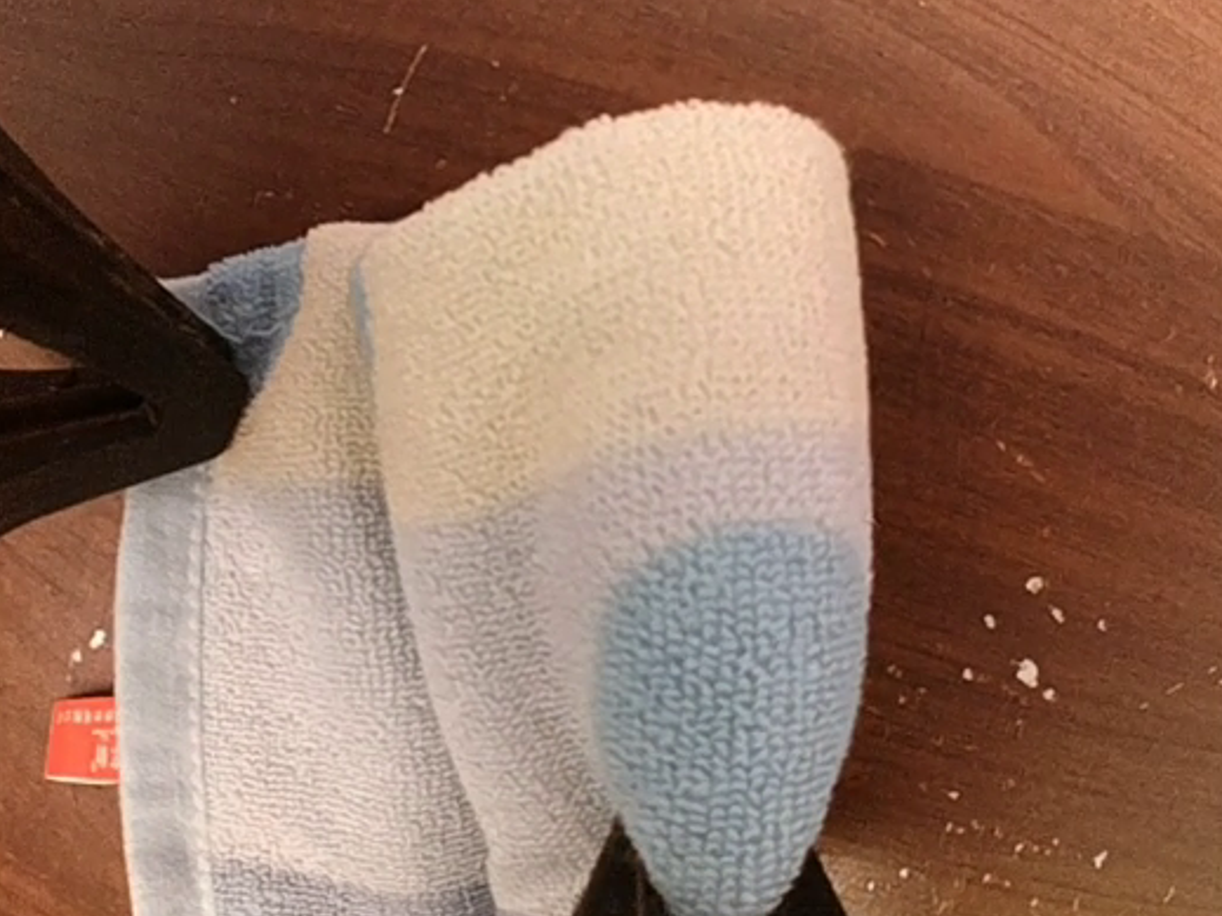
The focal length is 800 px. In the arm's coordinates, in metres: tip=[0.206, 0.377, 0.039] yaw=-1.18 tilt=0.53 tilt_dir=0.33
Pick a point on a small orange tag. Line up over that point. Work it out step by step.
Small orange tag: pixel (81, 742)
Where the gripper would land: (703, 767)
Gap right in the image ~ -0.120 m
Gap up in the image ~ -0.005 m (as if seen from straight overhead; perspective puts the point's pixel above the landing spot)
Image right, in the arm's axes = (cos(yaw), sin(yaw)) = (cos(-1.18), sin(-1.18)) = (0.381, -0.925)
Image up, in the arm's axes = (-sin(yaw), cos(yaw)) = (0.925, 0.381)
Move = gap right * image right + gap up * image up = -0.120 * (0.381, -0.925) + (-0.005) * (0.925, 0.381) = (-0.050, 0.109) m
Target = tip + move = (0.206, 0.377) + (-0.050, 0.109) = (0.156, 0.486) m
Length of the move = sqrt((-0.050)**2 + 0.109**2) = 0.120 m
Already lined up (within 0.02 m)? 0.120 >= 0.02, so no
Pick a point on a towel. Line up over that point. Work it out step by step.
Towel: pixel (509, 585)
Where the gripper would land: (703, 767)
Gap right in the image ~ -0.024 m
Gap up in the image ~ 0.034 m
Image right, in the arm's axes = (cos(yaw), sin(yaw)) = (cos(-1.18), sin(-1.18)) = (0.381, -0.925)
Image up, in the arm's axes = (-sin(yaw), cos(yaw)) = (0.925, 0.381)
Move = gap right * image right + gap up * image up = -0.024 * (0.381, -0.925) + 0.034 * (0.925, 0.381) = (0.022, 0.035) m
Target = tip + move = (0.206, 0.377) + (0.022, 0.035) = (0.228, 0.412) m
Length of the move = sqrt(0.022**2 + 0.035**2) = 0.041 m
Already lined up (within 0.02 m)? 0.041 >= 0.02, so no
